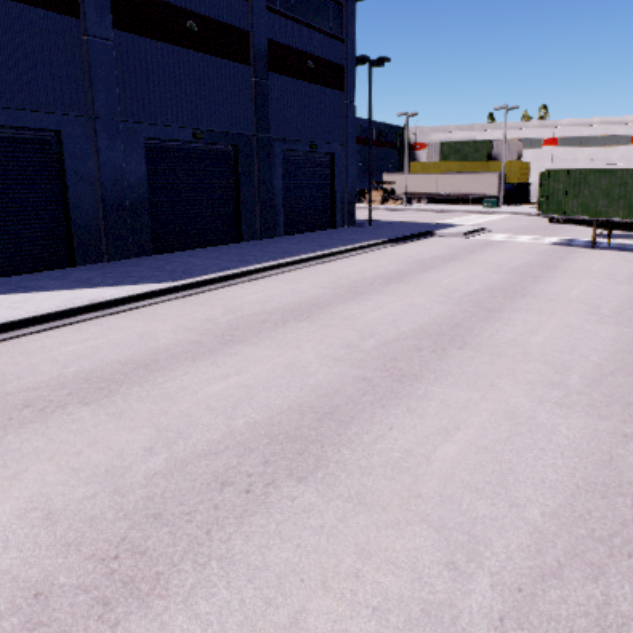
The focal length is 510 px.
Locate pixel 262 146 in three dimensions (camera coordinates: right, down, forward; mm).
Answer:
(-2478, -8114, 24049)

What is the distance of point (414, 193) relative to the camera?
198 feet

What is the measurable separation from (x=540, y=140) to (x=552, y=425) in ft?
235

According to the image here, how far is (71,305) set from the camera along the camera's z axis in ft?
40.6

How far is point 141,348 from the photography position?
10.1 metres

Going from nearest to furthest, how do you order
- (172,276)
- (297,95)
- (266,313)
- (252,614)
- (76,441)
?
(252,614), (76,441), (266,313), (172,276), (297,95)

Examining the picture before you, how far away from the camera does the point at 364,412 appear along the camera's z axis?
7097 millimetres

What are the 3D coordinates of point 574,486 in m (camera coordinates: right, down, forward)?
(2.70, 1.75, 5.24)

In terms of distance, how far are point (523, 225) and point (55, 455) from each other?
3425 cm

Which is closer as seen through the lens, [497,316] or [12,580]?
[12,580]

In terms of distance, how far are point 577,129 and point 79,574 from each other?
75146 mm

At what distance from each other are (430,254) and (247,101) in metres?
10.9

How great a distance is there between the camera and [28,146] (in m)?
16.5

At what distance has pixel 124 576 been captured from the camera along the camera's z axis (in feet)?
14.6

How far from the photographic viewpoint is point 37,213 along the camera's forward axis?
17048 millimetres

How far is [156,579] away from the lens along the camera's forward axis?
4.40 metres

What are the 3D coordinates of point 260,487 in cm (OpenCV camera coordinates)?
(-55, 174, 552)

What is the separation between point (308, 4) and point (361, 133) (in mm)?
42620

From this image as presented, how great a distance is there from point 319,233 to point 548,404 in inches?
854

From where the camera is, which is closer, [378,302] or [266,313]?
[266,313]

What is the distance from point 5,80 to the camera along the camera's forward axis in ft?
50.4

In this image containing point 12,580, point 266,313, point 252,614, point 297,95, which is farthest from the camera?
point 297,95

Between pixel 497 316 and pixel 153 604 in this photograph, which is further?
pixel 497 316
